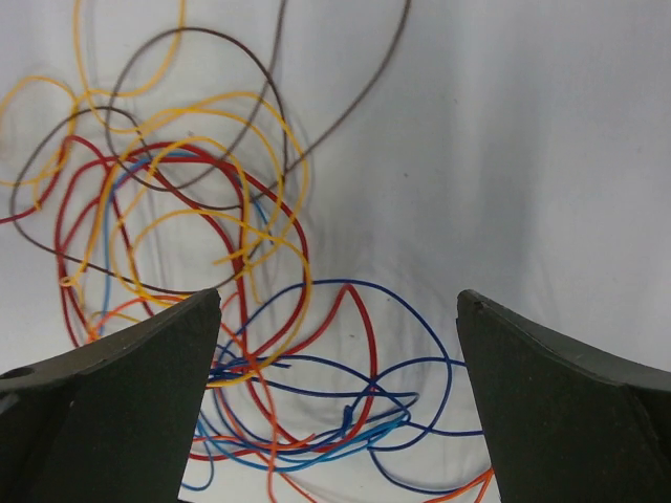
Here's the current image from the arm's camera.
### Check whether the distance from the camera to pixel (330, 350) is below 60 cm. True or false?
true

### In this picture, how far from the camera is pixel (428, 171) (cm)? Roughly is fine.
19 cm

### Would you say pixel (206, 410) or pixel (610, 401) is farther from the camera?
pixel (206, 410)

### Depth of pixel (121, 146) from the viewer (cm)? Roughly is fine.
25 cm

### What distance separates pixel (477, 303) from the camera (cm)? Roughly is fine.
13 cm

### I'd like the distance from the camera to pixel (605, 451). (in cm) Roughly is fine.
7 cm

